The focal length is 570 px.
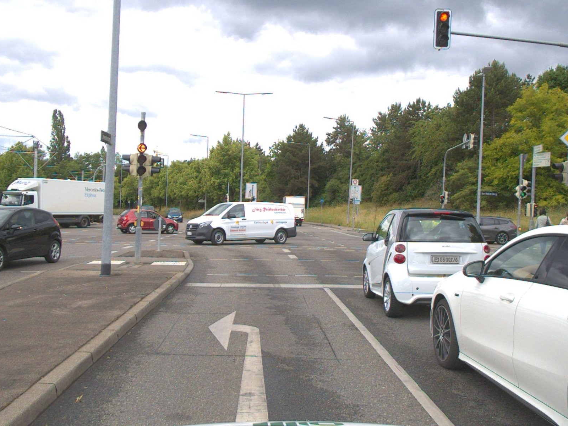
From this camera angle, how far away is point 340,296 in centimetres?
1024

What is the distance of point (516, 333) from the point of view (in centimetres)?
427

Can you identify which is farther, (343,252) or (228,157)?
(228,157)

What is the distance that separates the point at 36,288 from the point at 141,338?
12.6ft

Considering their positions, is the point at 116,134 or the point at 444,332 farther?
the point at 116,134

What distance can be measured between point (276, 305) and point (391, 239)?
2105 mm

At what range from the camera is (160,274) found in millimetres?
11849

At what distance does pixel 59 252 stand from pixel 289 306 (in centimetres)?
894

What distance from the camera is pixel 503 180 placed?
56.2 meters

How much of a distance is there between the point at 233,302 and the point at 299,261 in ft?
26.1

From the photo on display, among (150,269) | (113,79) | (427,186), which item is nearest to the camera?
(113,79)

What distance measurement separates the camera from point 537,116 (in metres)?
56.6

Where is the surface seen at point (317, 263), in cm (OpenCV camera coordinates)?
(98, 139, 1665)

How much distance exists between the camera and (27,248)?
1412 centimetres

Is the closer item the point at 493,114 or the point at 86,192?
the point at 86,192

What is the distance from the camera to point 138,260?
15356mm

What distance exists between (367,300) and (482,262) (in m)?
5.09

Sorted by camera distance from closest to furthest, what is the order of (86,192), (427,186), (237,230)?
(237,230) → (86,192) → (427,186)

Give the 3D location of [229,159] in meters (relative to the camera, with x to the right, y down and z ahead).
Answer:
(-6.72, -6.21, 69.76)

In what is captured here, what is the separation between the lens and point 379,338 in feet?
22.7

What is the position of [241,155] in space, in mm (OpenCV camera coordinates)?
(-5216, -6697, 69598)

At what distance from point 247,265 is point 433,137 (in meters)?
55.2

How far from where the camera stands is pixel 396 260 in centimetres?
831
